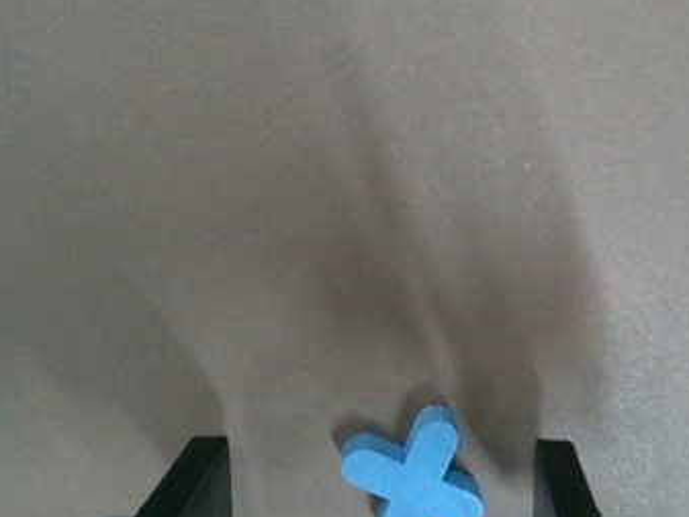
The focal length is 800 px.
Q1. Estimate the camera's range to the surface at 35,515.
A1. 17.0 cm.

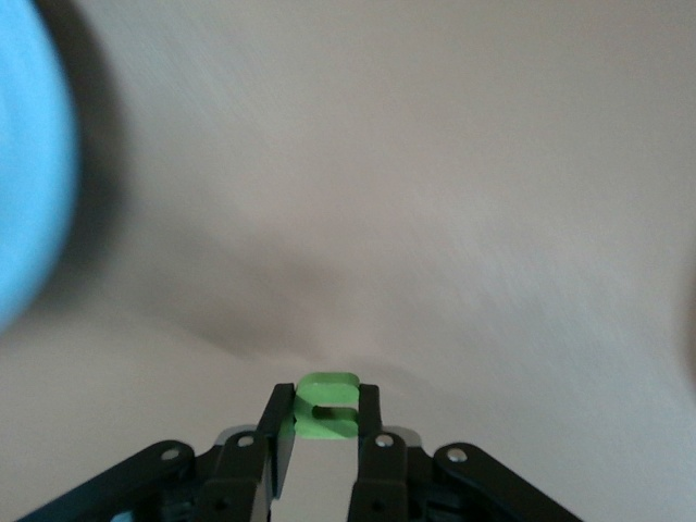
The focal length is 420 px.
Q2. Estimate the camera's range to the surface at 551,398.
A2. 21.6 cm.

